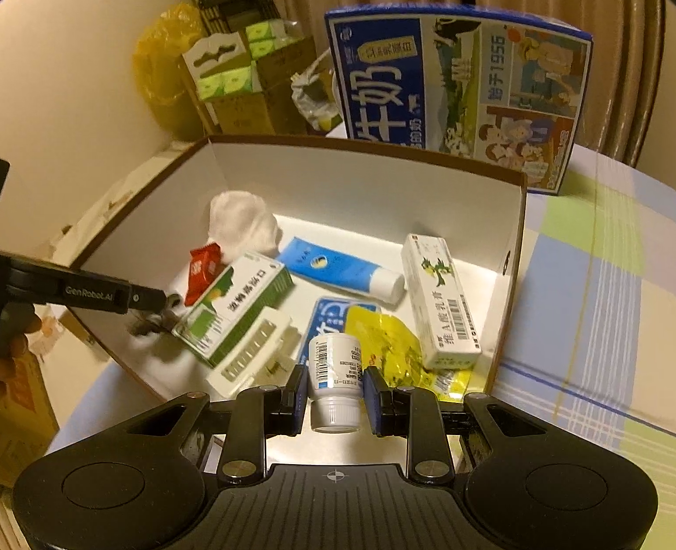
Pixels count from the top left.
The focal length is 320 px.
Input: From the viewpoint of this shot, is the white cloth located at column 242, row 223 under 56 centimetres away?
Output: yes
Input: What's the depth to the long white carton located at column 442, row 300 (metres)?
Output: about 0.247 metres
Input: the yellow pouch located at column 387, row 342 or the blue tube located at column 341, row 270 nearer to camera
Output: the yellow pouch
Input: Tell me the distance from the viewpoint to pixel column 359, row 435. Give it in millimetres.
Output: about 227 millimetres
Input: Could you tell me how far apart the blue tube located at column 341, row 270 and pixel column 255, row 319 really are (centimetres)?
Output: about 9.2 centimetres
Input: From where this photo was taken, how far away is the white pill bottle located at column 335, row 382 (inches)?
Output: about 5.1 inches
